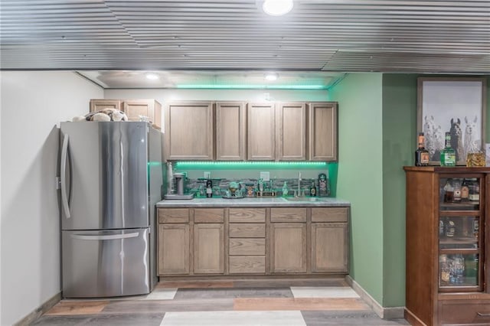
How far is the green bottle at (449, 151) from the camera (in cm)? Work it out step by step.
Endpoints: (449, 131), (448, 166)
Physical size: about 29.9 cm
Size in the image = sqrt((449 - 448)^2 + (166 - 131)^2) = 35 px
Focal length: about 280 px
Depth = focal length * physical size / size in the image = 280 * 29.9 / 35 = 239.2 cm
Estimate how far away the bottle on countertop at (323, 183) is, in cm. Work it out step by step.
Endpoints: (322, 172), (324, 196)
Physical size: about 35.1 cm
Size in the image = sqrt((324 - 322)^2 + (196 - 172)^2) = 24 px
Depth = focal length * physical size / size in the image = 280 * 35.1 / 24 = 409.5 cm
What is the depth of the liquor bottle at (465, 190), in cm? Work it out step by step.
Endpoints: (464, 179), (463, 200)
Physical size: about 18.2 cm
Size in the image = sqrt((464 - 463)^2 + (200 - 179)^2) = 21 px
Depth = focal length * physical size / size in the image = 280 * 18.2 / 21 = 242.7 cm
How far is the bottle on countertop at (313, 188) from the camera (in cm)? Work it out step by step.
Endpoints: (313, 181), (312, 196)
Physical size: about 22.5 cm
Size in the image = sqrt((313 - 312)^2 + (196 - 181)^2) = 15 px
Depth = focal length * physical size / size in the image = 280 * 22.5 / 15 = 420.0 cm
